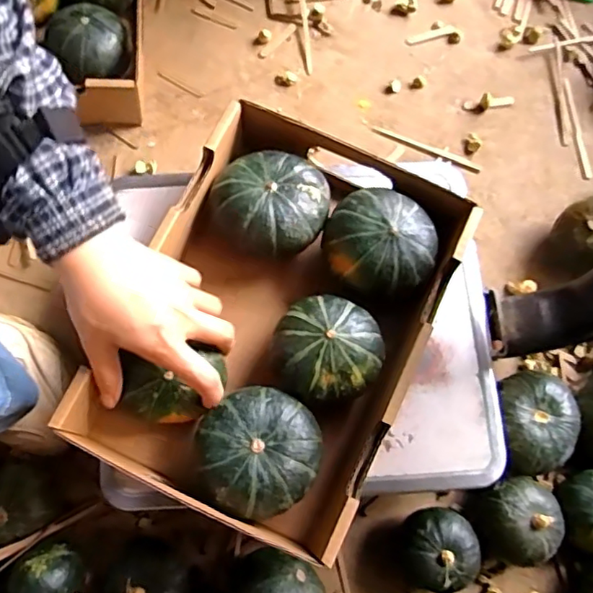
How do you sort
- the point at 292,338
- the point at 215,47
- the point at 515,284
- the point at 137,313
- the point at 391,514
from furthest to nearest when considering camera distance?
the point at 215,47 > the point at 515,284 > the point at 391,514 > the point at 292,338 > the point at 137,313

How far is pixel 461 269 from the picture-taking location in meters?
0.514

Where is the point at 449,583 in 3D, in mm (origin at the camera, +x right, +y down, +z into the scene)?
(130, 245, 475)

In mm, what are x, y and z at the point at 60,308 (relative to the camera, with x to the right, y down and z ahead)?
(-245, 12, 572)

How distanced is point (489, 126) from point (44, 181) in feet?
1.711

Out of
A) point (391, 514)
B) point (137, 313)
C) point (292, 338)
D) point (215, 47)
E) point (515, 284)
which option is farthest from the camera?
point (215, 47)

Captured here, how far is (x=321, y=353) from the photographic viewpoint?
42.3cm

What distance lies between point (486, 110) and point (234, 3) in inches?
12.62

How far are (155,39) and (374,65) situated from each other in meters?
0.256

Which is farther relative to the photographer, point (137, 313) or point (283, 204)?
point (283, 204)

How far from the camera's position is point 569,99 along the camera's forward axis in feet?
2.269

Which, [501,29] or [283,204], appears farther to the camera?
[501,29]

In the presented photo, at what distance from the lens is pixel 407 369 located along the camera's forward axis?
0.420 meters

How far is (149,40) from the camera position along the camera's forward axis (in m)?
0.669

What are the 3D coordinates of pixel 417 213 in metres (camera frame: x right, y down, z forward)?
(0.096, -0.065, 0.468)

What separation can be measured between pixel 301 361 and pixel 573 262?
0.332m

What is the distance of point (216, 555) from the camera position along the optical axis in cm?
50.5

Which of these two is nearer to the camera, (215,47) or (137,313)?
(137,313)

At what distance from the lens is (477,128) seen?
67.4 cm

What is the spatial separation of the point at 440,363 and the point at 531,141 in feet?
1.047

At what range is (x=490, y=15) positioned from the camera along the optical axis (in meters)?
0.720

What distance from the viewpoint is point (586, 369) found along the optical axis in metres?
0.586

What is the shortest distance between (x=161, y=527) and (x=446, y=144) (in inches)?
20.06
